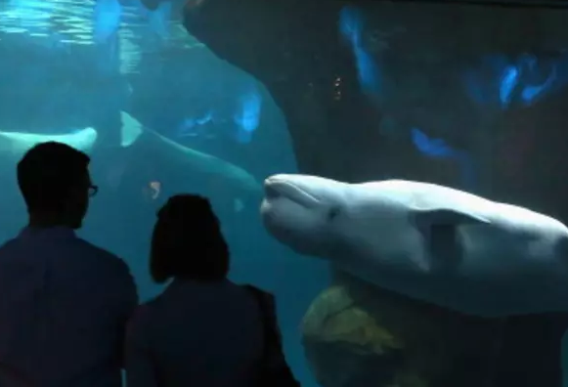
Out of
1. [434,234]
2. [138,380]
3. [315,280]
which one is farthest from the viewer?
[315,280]

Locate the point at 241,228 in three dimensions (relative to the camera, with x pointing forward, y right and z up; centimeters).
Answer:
(1077, -54, -45)

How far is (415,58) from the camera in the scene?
20.9 feet

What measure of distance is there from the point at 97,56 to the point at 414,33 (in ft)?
21.2

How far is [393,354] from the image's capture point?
580 centimetres

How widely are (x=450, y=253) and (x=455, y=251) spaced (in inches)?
1.3

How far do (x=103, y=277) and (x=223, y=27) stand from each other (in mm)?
5567

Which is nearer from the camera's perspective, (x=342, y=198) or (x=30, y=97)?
(x=342, y=198)

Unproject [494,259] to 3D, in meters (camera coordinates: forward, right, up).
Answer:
(4.75, 1.22, -0.38)

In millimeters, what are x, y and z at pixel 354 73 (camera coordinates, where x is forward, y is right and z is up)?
(6718, 568, 962)

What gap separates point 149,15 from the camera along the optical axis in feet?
35.2

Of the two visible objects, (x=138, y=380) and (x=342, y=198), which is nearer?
(x=138, y=380)

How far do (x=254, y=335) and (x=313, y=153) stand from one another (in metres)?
4.68

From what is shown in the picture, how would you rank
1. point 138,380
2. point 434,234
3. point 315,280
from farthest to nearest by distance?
point 315,280 → point 434,234 → point 138,380

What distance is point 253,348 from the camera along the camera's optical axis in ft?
6.98

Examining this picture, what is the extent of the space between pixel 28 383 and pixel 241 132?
10.8 metres

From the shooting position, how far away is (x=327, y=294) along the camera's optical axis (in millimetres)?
6051

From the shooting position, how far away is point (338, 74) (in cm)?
679

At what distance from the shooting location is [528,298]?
5060mm

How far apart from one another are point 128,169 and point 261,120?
2533 millimetres

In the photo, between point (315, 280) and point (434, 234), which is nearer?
point (434, 234)

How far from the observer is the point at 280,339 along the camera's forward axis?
2194 mm

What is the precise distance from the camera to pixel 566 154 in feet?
21.9
